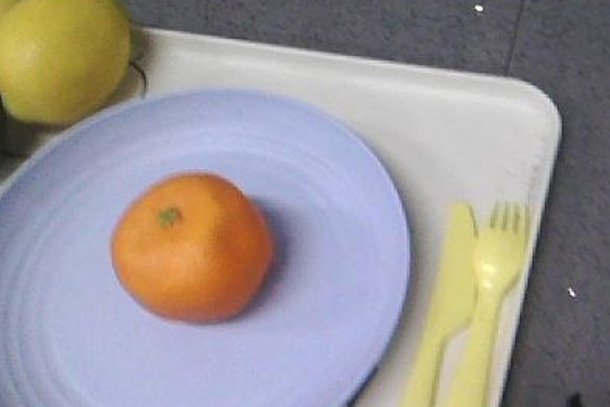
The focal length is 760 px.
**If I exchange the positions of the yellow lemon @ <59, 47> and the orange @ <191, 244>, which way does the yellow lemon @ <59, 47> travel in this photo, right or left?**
right

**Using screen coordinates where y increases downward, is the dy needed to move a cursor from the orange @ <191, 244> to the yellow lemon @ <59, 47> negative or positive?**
negative

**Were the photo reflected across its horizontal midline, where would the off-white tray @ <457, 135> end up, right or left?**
right

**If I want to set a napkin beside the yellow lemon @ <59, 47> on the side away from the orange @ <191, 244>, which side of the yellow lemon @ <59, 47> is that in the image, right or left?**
left

